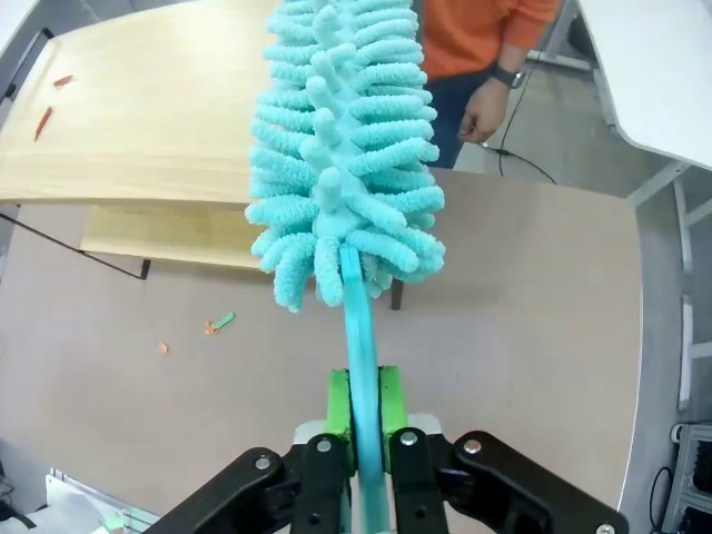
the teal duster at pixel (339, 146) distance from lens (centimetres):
13.3
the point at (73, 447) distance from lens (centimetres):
55.8
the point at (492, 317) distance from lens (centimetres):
50.3
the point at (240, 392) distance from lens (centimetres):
55.0
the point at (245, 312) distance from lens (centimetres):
57.9
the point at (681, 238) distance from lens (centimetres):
123.1
